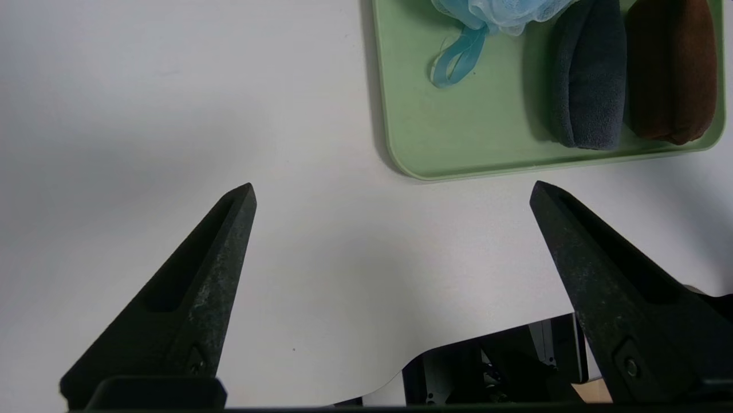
Q: Now determine: the point at [127, 363] or the point at [389, 346], which is farther from the camera?
A: point at [389, 346]
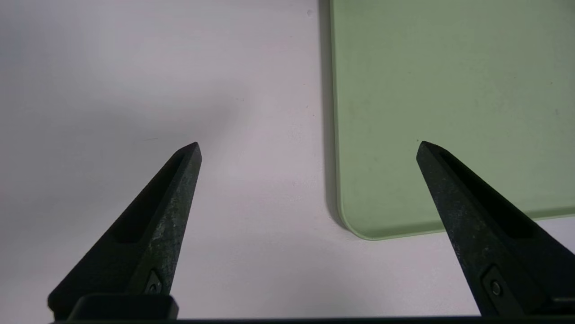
Q: Now determine: the point at [148, 58] or the point at [355, 304], which is farther from the camera?
A: point at [355, 304]
